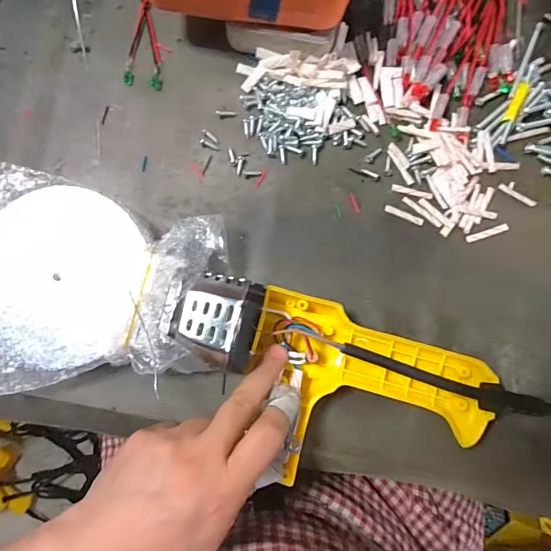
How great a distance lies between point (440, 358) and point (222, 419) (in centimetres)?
14.1

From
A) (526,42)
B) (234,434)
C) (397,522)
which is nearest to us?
(234,434)

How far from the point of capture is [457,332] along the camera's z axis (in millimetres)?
290

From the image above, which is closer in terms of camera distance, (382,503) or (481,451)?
(481,451)

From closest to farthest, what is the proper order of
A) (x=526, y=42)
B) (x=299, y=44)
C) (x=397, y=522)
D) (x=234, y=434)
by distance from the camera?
(x=234, y=434) < (x=299, y=44) < (x=526, y=42) < (x=397, y=522)

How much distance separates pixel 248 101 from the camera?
11.43 inches

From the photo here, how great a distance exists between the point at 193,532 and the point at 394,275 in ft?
0.667

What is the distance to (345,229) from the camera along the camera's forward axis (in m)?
0.290

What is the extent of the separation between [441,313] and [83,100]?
0.986 feet

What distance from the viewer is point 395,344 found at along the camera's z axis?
0.263 meters

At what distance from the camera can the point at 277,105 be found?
0.946 feet

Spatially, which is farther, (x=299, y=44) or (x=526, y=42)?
(x=526, y=42)

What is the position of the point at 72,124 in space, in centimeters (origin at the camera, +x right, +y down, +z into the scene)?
(-15.0, -11.1, 28.2)

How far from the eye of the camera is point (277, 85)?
29.0 cm

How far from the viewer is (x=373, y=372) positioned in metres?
0.264

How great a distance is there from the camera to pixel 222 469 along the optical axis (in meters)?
0.204

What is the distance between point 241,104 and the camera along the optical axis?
11.44 inches

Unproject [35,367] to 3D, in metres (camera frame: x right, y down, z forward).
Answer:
(-0.151, 0.058, 0.237)

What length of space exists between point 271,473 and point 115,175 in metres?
0.227

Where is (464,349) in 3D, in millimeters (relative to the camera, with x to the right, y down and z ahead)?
(130, 52, 289)

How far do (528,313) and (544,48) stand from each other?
0.193m

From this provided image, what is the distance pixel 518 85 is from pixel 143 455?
34.7cm

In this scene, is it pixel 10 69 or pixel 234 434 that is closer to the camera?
pixel 234 434
